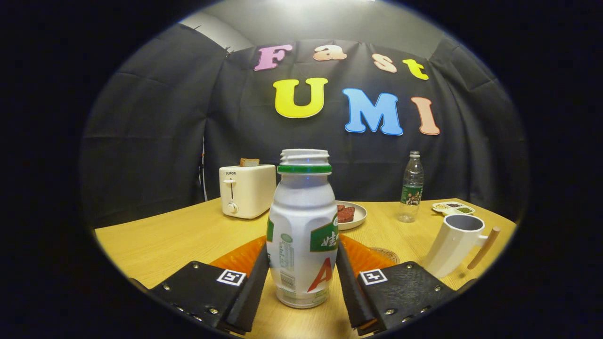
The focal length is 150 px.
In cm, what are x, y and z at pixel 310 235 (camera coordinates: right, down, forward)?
(0.2, 4.4, 9.2)

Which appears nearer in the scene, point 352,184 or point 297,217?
point 297,217

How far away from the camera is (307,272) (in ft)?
0.301

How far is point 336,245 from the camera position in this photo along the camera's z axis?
0.104m

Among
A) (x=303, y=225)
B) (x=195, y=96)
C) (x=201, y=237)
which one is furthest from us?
(x=195, y=96)

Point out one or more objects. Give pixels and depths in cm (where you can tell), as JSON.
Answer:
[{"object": "white cup", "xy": [456, 245]}, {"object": "small sectioned dish", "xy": [453, 207]}, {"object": "juice bottle", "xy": [302, 230], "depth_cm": 9.2}, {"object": "pale plate", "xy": [355, 216]}, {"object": "round woven coaster", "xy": [387, 254]}, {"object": "clear water bottle", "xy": [411, 187]}]

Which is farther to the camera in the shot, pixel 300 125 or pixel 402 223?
pixel 300 125

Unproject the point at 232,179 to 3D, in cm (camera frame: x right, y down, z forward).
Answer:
(-19.0, 1.2, 35.9)

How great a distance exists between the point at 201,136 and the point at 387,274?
41.31 inches

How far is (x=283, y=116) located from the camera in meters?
0.742

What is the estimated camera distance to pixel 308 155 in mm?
101

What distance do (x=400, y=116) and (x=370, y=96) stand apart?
7.99 inches

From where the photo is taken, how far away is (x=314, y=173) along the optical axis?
0.322 ft

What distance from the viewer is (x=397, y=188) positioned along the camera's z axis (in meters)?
0.690

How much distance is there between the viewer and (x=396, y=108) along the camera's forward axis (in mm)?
656

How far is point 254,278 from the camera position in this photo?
68 mm

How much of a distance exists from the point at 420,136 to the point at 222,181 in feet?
3.012

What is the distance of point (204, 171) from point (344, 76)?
1.052m
